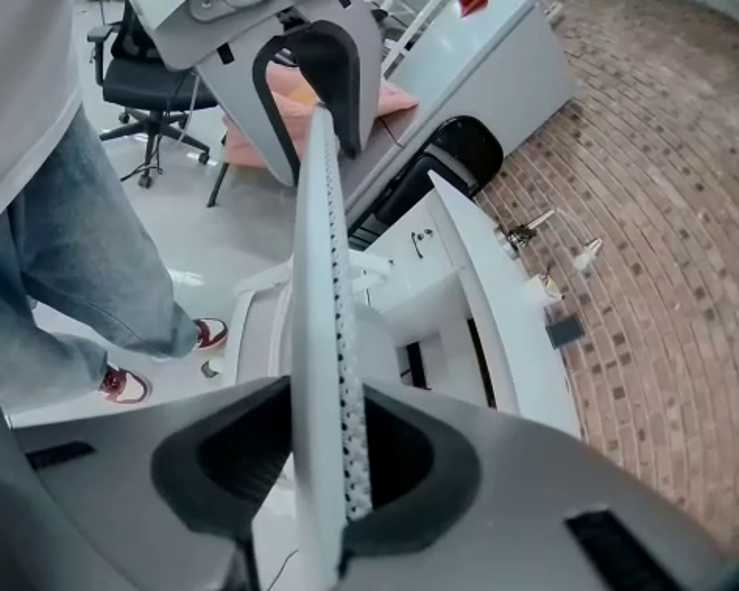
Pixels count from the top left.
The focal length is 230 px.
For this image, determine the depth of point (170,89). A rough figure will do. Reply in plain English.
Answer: Point (170,89) sits about 50 centimetres away.
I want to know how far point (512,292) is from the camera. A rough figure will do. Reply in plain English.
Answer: Close to 69 centimetres.
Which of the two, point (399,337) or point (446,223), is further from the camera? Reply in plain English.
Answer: That's point (399,337).
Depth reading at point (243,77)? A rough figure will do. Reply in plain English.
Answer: That's 7 centimetres.
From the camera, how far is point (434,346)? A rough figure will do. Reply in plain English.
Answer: About 122 centimetres.
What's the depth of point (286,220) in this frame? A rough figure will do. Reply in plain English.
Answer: The depth is 121 centimetres.
